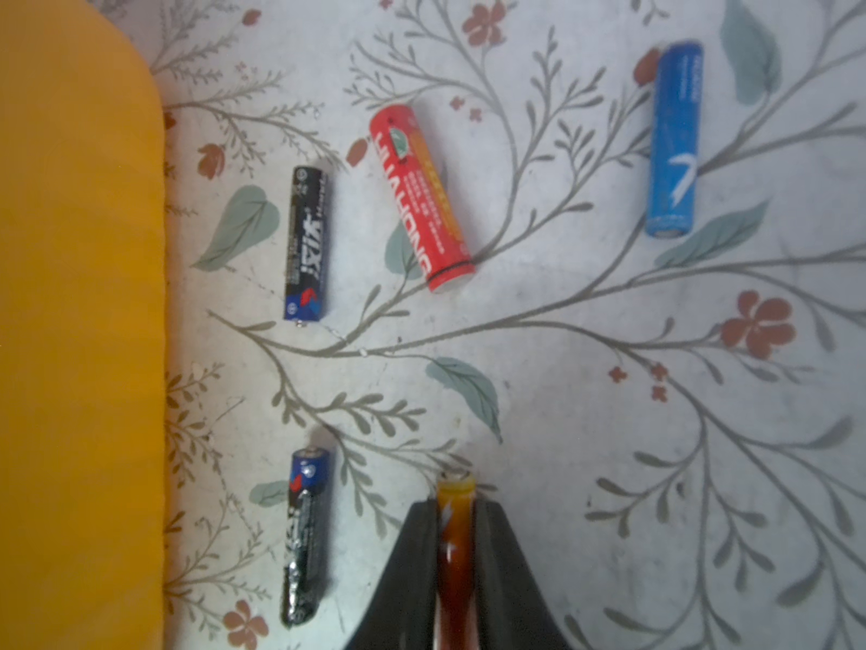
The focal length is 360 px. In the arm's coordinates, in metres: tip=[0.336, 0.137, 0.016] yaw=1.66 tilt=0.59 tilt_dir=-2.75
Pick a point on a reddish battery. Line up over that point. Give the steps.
Reddish battery: pixel (432, 228)
Going straight down, the gripper lands at: (457, 525)
Error right in the image ≈ -0.005 m
Error up in the image ≈ 0.072 m
Image right, in the arm's axes = (cos(yaw), sin(yaw)) = (cos(1.66), sin(1.66)) = (-0.089, 0.996)
Image up, in the arm's axes = (-sin(yaw), cos(yaw)) = (-0.996, -0.089)
Move = error right × image right + error up × image up = -0.005 × (-0.089, 0.996) + 0.072 × (-0.996, -0.089) = (-0.071, -0.011) m
Target = tip + move = (0.336, 0.137) + (-0.071, -0.011) = (0.265, 0.126) m
Distance to move = √((-0.071)² + (-0.011)²) = 0.072 m
Lined up before the move (within 0.02 m)? 0.072 ≥ 0.02, so no
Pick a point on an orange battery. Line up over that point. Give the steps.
Orange battery: pixel (457, 486)
Going straight down, the gripper lands at: (457, 525)
Error right in the image ≈ 0.001 m
Error up in the image ≈ 0.010 m
Image right, in the arm's axes = (cos(yaw), sin(yaw)) = (cos(1.66), sin(1.66)) = (-0.089, 0.996)
Image up, in the arm's axes = (-sin(yaw), cos(yaw)) = (-0.996, -0.089)
Move = error right × image right + error up × image up = 0.001 × (-0.089, 0.996) + 0.010 × (-0.996, -0.089) = (-0.010, 0.000) m
Target = tip + move = (0.336, 0.137) + (-0.010, 0.000) = (0.326, 0.137) m
Distance to move = √((-0.010)² + 0.000²) = 0.010 m
Lined up before the move (within 0.02 m)? 0.010 < 0.02, so yes
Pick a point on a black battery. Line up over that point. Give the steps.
Black battery: pixel (306, 260)
Going straight down, the gripper lands at: (457, 525)
Error right in the image ≈ -0.043 m
Error up in the image ≈ 0.066 m
Image right, in the arm's axes = (cos(yaw), sin(yaw)) = (cos(1.66), sin(1.66)) = (-0.089, 0.996)
Image up, in the arm's axes = (-sin(yaw), cos(yaw)) = (-0.996, -0.089)
Move = error right × image right + error up × image up = -0.043 × (-0.089, 0.996) + 0.066 × (-0.996, -0.089) = (-0.062, -0.049) m
Target = tip + move = (0.336, 0.137) + (-0.062, -0.049) = (0.274, 0.088) m
Distance to move = √((-0.062)² + (-0.049)²) = 0.079 m
Lined up before the move (within 0.02 m)? 0.079 ≥ 0.02, so no
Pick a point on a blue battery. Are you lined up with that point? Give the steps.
Blue battery: pixel (677, 82)
Going straight down, the gripper lands at: (457, 525)
Error right in the image ≈ 0.055 m
Error up in the image ≈ 0.103 m
Image right, in the arm's axes = (cos(yaw), sin(yaw)) = (cos(1.66), sin(1.66)) = (-0.089, 0.996)
Image up, in the arm's axes = (-sin(yaw), cos(yaw)) = (-0.996, -0.089)
Move = error right × image right + error up × image up = 0.055 × (-0.089, 0.996) + 0.103 × (-0.996, -0.089) = (-0.107, 0.046) m
Target = tip + move = (0.336, 0.137) + (-0.107, 0.046) = (0.229, 0.183) m
Distance to move = √((-0.107)² + 0.046²) = 0.116 m
Lined up (within 0.02 m)? 0.116 ≥ 0.02, so no
